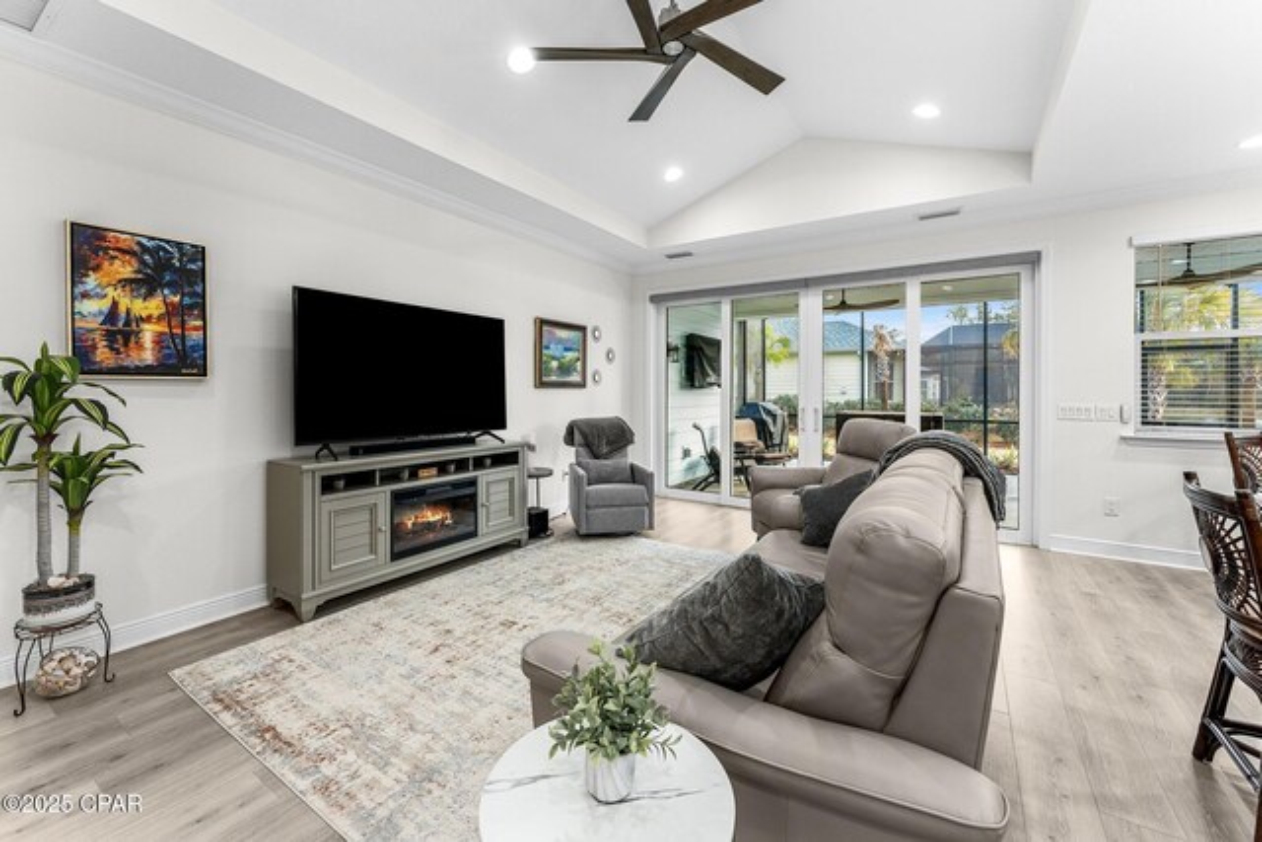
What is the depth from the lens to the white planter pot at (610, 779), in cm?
91.2
